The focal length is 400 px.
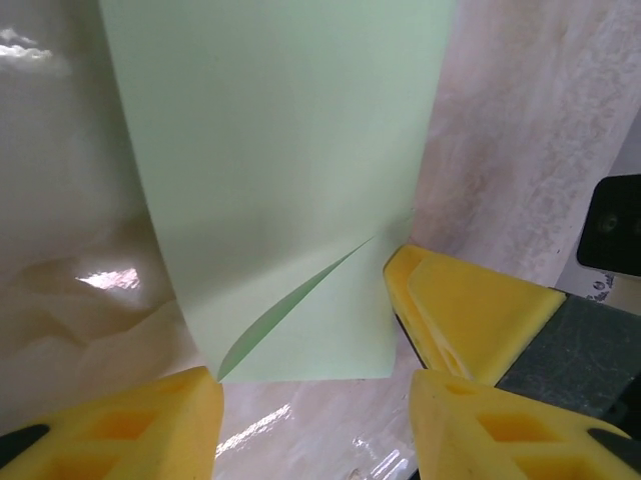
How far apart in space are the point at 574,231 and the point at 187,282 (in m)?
0.522

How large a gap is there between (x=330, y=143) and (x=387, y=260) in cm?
6.0

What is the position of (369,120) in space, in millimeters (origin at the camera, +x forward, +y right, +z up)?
(110, 15, 34)

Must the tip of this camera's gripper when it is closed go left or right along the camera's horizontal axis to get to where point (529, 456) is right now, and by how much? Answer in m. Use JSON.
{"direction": "right", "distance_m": 0.031}

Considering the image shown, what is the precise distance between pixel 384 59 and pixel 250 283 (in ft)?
0.226

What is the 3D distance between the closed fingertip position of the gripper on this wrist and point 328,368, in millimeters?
58

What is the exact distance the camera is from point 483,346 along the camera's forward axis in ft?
0.315

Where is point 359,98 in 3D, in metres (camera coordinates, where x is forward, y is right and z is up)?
(0.103, 0.012, 0.038)

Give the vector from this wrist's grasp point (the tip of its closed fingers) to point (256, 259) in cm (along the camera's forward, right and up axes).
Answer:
(0.7, -1.5, 3.0)

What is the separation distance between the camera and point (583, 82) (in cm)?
25.0

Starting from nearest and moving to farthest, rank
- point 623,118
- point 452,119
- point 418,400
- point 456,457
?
point 456,457 < point 418,400 < point 452,119 < point 623,118

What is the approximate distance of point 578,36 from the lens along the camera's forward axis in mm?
209

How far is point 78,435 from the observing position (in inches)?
2.45

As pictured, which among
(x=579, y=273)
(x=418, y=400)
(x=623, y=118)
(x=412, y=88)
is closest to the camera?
(x=418, y=400)

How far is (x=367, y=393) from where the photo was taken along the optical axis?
0.640 feet

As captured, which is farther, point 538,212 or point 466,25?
point 538,212

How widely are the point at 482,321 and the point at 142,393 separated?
0.080 metres

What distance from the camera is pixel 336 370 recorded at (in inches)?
6.10

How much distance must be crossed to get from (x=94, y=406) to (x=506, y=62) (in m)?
0.181

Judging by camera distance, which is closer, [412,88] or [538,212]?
[412,88]

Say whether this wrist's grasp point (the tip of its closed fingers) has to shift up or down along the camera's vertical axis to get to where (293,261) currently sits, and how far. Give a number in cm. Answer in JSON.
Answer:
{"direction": "up", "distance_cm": 2.9}

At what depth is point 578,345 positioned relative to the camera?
3.74 inches

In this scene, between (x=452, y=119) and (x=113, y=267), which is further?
(x=452, y=119)

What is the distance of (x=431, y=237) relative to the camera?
0.177 m

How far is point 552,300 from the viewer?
94mm

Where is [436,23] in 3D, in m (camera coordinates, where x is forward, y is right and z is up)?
(0.113, 0.035, 0.064)

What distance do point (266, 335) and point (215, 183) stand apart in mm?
52
